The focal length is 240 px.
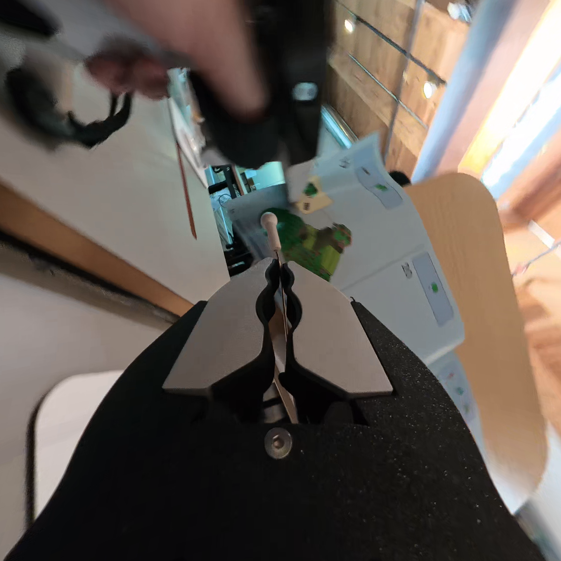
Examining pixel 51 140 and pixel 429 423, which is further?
pixel 51 140

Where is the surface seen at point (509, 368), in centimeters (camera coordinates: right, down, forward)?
(21.1, 8.1, 21.7)

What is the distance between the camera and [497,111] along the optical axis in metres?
1.85

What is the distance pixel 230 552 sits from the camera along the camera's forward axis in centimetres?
3.7

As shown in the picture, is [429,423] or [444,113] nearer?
[429,423]

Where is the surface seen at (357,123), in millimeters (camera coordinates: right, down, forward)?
(1616, -3297, 4941)

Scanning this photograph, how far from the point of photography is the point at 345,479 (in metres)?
0.04

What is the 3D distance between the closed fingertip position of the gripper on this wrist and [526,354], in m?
0.26

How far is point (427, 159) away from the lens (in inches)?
83.87

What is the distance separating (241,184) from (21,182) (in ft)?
8.28

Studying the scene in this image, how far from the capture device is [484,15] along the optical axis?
1.33 m

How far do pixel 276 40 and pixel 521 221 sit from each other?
356.3cm

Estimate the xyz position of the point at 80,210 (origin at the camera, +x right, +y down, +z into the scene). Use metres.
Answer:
(-0.154, -0.054, 0.182)

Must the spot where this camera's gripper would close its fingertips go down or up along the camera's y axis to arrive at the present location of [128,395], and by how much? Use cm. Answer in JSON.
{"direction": "down", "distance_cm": 4.0}

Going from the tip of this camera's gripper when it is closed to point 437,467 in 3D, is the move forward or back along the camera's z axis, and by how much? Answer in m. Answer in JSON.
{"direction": "back", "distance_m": 0.094}

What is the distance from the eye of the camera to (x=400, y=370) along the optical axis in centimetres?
6.9

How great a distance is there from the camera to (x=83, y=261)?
0.19 m

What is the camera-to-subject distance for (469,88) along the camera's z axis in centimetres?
166.3

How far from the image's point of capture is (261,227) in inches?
6.33

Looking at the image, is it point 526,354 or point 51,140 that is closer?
point 51,140

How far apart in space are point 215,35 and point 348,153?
0.14 m

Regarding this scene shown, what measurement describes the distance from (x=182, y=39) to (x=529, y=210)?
140.31 inches

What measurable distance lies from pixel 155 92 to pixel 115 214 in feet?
0.53

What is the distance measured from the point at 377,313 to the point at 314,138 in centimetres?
11.5

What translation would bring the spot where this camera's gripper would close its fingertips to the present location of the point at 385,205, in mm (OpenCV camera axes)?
(77, -45, 30)

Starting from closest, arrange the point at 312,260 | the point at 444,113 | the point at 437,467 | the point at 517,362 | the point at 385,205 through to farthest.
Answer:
1. the point at 437,467
2. the point at 312,260
3. the point at 385,205
4. the point at 517,362
5. the point at 444,113

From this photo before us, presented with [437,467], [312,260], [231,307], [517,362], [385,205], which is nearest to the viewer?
[437,467]
